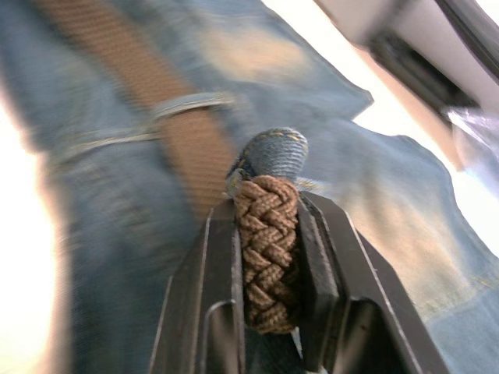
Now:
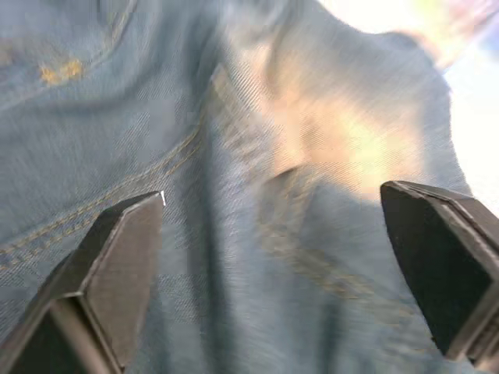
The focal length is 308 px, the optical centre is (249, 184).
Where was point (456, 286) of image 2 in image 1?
on the gripper
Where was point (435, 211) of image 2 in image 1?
on the gripper
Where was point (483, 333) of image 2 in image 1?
on the gripper
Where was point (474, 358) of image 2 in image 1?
on the gripper
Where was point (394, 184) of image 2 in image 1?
on the gripper
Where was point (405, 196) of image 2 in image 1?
on the gripper
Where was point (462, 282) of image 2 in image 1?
on the gripper
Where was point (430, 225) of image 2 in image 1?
on the gripper
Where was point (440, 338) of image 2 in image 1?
on the gripper
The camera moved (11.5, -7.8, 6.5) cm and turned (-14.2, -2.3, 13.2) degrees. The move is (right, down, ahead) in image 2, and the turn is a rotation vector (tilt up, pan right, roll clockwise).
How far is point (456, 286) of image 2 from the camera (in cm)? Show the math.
Match in image 1: it moves with the camera, so can't triangulate
Depth ~ 6.5 cm
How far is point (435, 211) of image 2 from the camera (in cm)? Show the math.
Match in image 1: it moves with the camera, so can't triangulate
Depth ~ 7.1 cm
